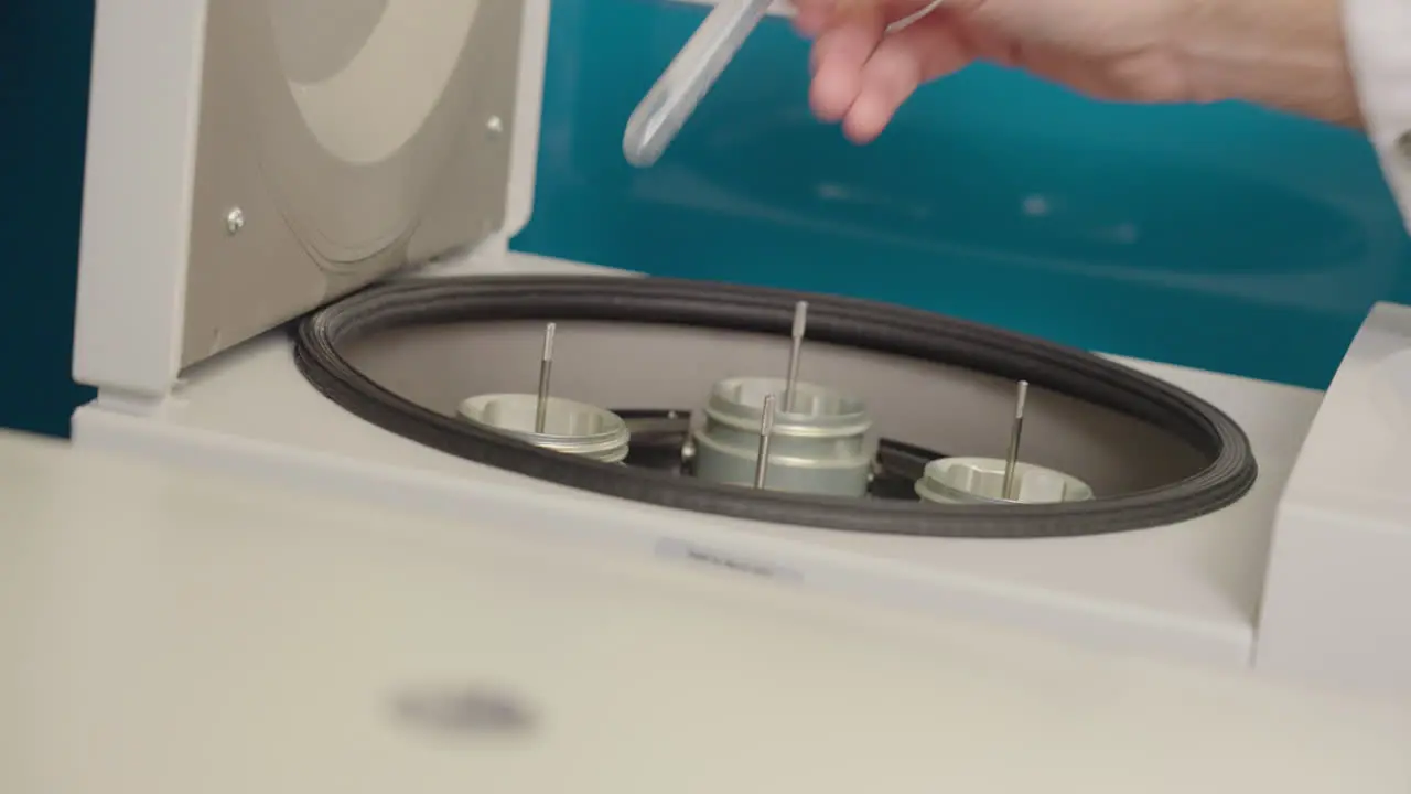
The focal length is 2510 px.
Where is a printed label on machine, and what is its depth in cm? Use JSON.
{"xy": [724, 561], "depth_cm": 82.8}
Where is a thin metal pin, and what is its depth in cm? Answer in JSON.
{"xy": [1014, 438], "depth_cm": 102.9}
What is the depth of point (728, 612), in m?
0.792
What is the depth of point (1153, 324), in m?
1.157
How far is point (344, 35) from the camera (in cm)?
98.1
